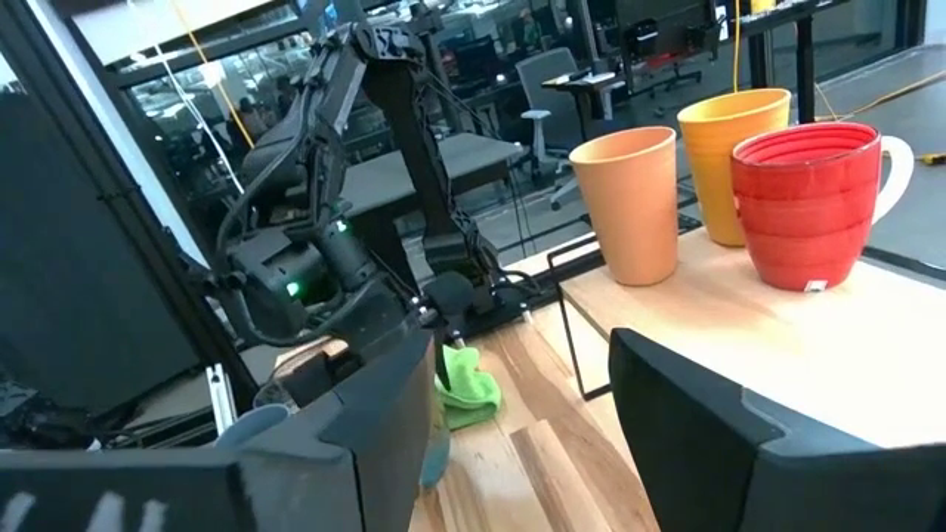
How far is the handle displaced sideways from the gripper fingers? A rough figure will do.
Right by 286 mm
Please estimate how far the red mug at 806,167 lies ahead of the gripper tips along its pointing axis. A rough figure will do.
221 mm
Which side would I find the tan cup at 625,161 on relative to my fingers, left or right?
Right
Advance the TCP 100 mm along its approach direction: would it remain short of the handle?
Yep
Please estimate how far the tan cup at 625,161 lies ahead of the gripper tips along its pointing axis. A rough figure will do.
279 mm
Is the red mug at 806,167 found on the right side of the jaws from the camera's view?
Yep
